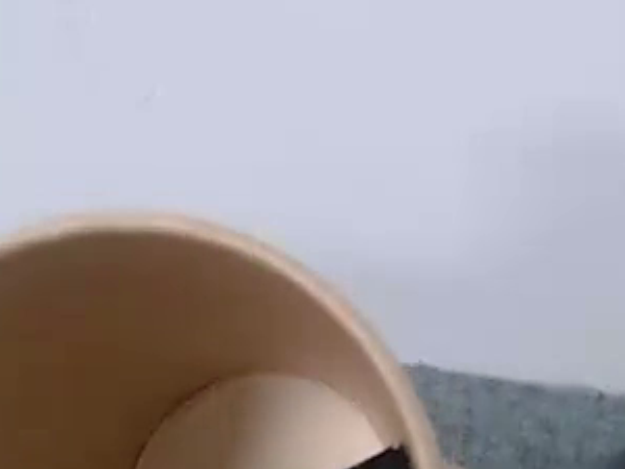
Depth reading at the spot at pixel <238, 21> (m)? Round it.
0.33 metres
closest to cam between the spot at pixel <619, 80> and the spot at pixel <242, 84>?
the spot at pixel <619, 80>
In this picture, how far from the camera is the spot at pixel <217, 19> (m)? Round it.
0.33 metres
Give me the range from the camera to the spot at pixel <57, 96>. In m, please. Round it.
0.37 metres
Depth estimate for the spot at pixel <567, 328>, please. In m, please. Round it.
0.34 metres
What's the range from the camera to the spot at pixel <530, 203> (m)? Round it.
0.33 metres
